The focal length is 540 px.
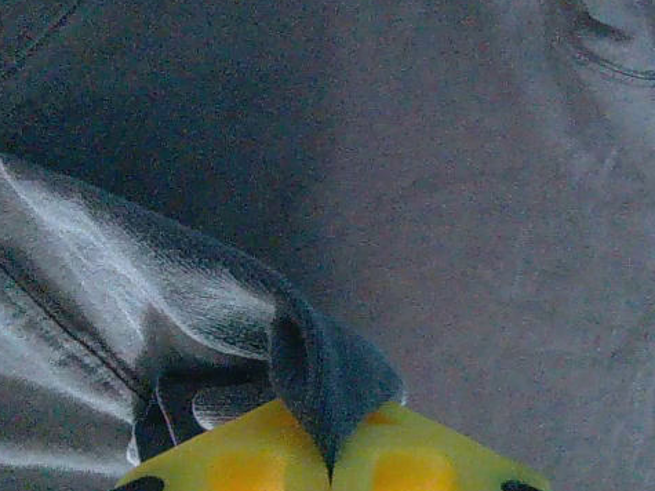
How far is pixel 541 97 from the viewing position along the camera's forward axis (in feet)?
0.92

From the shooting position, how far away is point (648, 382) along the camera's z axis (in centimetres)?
35.7

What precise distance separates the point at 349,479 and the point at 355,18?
0.20 meters

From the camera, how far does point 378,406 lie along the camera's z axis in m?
0.08

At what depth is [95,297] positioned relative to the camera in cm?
18.6

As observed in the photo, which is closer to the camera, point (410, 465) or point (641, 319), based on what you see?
point (410, 465)

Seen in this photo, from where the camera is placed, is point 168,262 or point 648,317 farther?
point 648,317

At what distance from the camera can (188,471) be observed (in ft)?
0.22

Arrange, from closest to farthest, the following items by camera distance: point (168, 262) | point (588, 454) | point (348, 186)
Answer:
1. point (168, 262)
2. point (348, 186)
3. point (588, 454)

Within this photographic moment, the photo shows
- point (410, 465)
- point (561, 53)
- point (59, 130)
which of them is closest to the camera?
point (410, 465)

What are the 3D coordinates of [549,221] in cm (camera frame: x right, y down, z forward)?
(12.2, -1.3, 29.5)

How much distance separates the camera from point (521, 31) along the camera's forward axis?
0.877 ft

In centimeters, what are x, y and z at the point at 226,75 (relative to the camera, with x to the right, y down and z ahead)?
(-3.9, -6.7, 20.7)

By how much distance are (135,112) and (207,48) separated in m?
0.04

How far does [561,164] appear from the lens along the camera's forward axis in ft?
0.96

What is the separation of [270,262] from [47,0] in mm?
126

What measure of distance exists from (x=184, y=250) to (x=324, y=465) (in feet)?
0.30

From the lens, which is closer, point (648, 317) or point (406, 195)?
point (406, 195)

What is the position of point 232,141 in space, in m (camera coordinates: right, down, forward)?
(-0.038, -0.041, 0.212)

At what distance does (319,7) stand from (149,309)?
0.454ft

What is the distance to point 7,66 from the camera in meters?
0.17

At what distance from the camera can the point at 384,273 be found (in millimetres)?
253

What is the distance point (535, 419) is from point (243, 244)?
207 mm
